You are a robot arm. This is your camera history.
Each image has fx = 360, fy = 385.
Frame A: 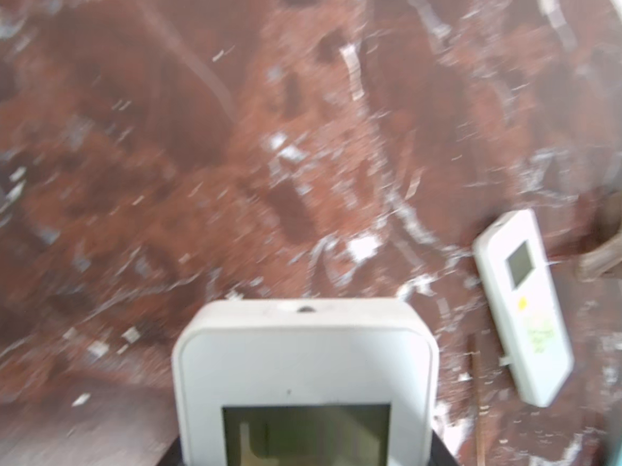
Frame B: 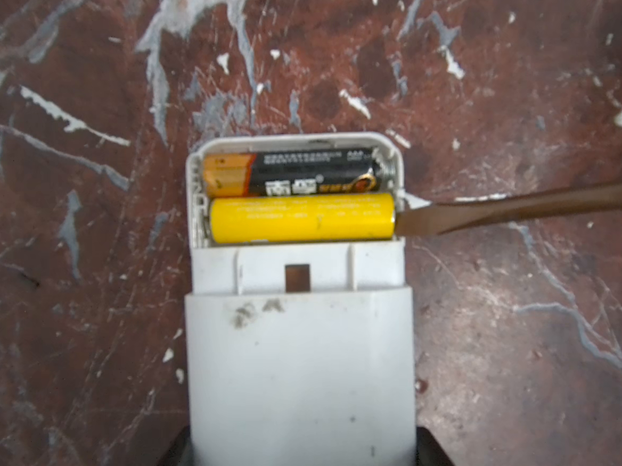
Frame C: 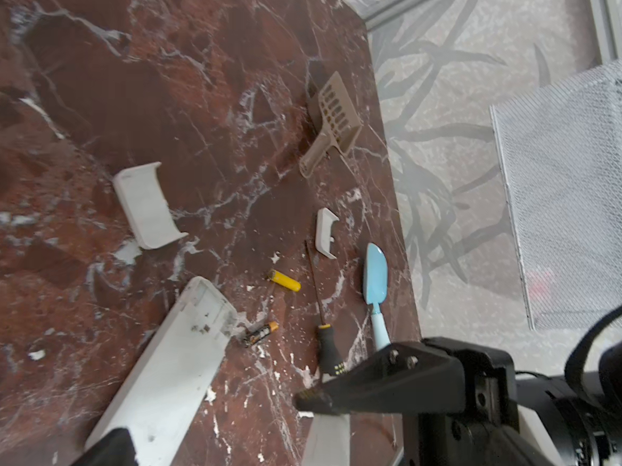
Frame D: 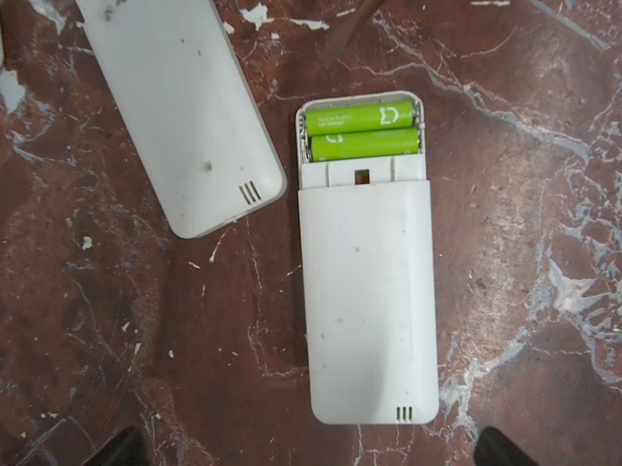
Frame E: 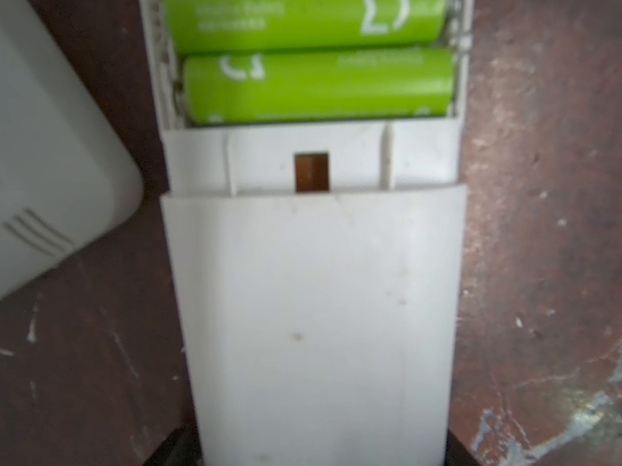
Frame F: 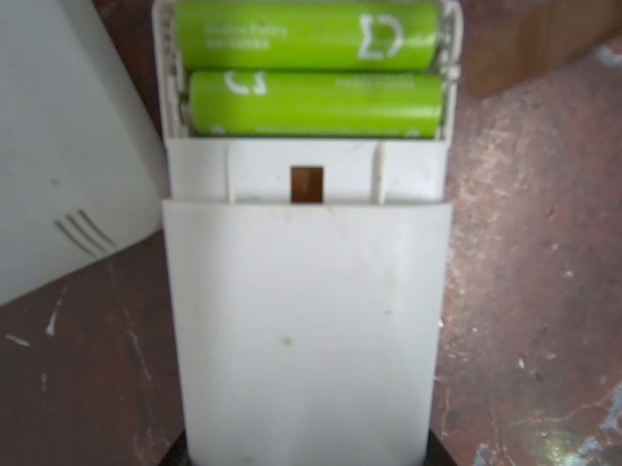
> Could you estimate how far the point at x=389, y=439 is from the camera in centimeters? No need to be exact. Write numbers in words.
Seven centimetres
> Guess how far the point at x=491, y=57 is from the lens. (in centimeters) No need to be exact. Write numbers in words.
Seven centimetres
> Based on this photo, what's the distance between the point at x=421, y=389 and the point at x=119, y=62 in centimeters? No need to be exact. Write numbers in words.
Eight centimetres
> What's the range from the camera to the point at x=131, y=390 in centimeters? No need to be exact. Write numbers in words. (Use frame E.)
Nine centimetres
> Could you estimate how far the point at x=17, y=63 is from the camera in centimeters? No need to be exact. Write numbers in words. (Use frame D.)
Seventeen centimetres
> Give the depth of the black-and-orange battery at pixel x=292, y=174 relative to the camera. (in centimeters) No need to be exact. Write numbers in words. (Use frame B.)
Nine centimetres
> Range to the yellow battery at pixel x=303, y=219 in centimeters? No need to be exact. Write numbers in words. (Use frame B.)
Eight centimetres
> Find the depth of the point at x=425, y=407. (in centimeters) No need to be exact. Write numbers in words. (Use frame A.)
Seven centimetres
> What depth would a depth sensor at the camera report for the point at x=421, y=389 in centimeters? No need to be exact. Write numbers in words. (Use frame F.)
Seven centimetres
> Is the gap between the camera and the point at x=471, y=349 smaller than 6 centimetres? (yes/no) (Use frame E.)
No
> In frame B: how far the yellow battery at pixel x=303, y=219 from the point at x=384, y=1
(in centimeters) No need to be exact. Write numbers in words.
Six centimetres
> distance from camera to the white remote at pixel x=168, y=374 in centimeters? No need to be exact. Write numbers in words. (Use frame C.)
Twenty-four centimetres
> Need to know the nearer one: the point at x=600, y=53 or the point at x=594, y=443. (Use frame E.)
The point at x=600, y=53
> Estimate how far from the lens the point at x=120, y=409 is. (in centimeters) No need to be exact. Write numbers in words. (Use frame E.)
Nine centimetres
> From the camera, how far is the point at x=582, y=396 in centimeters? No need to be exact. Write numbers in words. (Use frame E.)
Nine centimetres
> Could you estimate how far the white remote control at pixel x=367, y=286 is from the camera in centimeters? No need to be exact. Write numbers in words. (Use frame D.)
Fourteen centimetres
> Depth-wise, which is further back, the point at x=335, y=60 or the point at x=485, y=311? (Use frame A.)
The point at x=485, y=311
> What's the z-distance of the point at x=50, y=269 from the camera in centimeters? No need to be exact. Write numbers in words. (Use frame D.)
Eighteen centimetres
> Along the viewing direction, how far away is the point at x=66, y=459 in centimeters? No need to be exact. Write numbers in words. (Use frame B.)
Ten centimetres
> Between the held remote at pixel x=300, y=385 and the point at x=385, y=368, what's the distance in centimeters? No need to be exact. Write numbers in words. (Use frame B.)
Two centimetres
